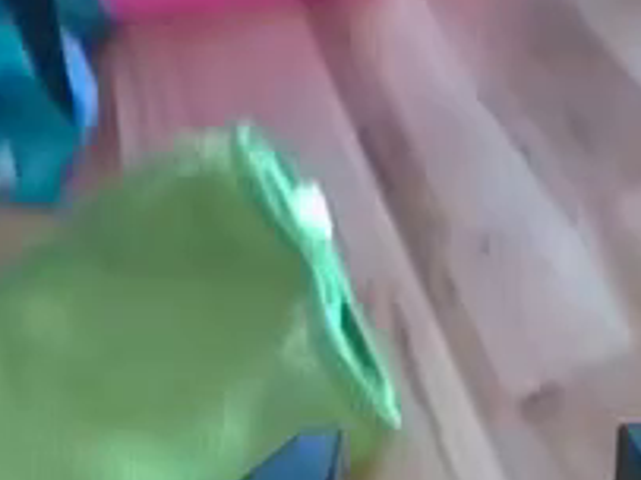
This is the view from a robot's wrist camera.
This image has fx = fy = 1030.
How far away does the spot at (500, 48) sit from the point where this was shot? 36cm
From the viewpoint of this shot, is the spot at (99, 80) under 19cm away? no
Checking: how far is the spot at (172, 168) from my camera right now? 32cm
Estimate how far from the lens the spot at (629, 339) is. 25cm
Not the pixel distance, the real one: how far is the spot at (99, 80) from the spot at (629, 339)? 30cm
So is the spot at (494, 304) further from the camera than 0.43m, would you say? no
